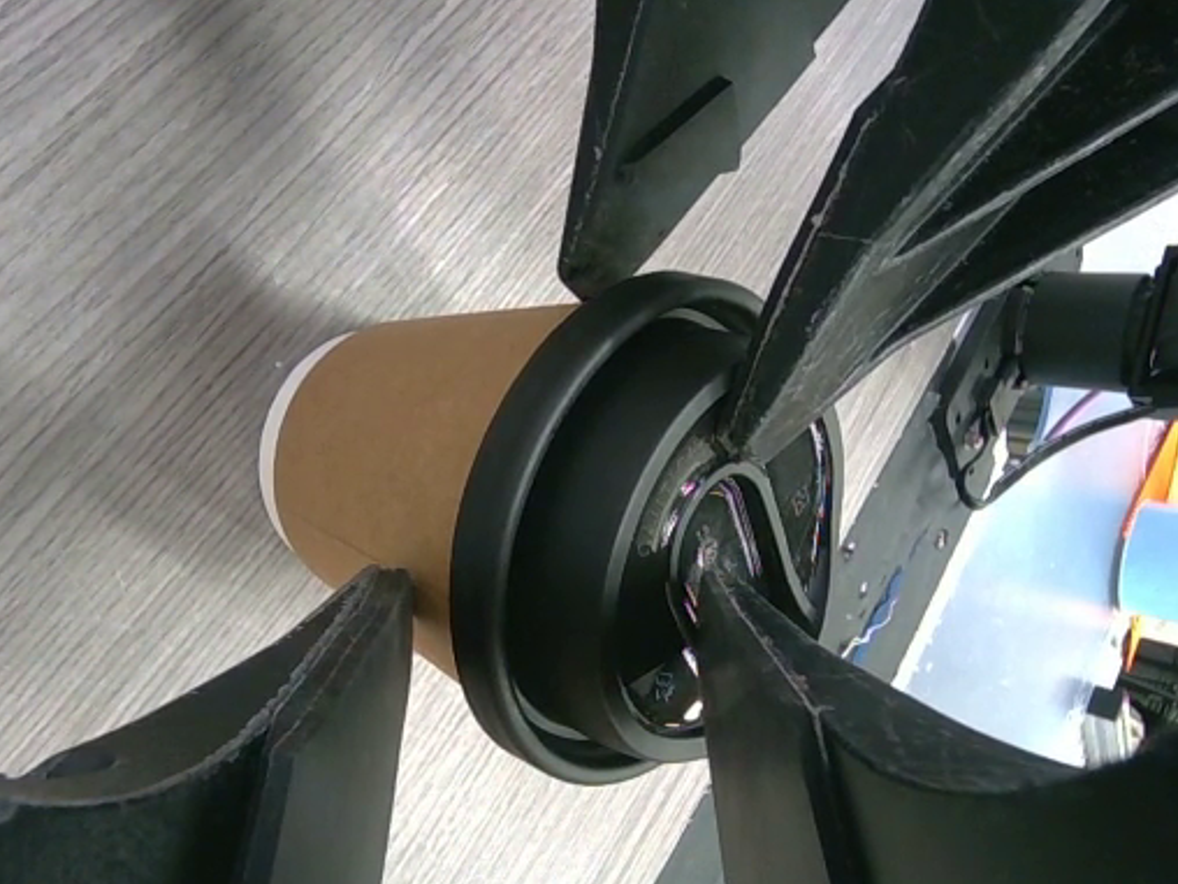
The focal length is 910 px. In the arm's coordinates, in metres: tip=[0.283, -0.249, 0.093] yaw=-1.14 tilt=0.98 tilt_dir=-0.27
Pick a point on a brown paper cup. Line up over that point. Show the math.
Brown paper cup: pixel (376, 423)
Going straight down, the gripper lands at: (547, 587)
Offset right in the picture ≈ -0.008 m
Offset up in the picture ≈ 0.023 m
Picture right, in the arm's axes = (cos(yaw), sin(yaw)) = (cos(-1.14), sin(-1.14)) = (0.418, -0.909)
Picture up, in the arm's axes = (-sin(yaw), cos(yaw)) = (0.909, 0.418)
Move = offset right × picture right + offset up × picture up = -0.008 × (0.418, -0.909) + 0.023 × (0.909, 0.418) = (0.018, 0.017) m
Target = tip + move = (0.283, -0.249) + (0.018, 0.017) = (0.301, -0.232) m
Length of the move = √(0.018² + 0.017²) = 0.025 m
Lined up already (within 0.02 m)? 0.025 ≥ 0.02, so no
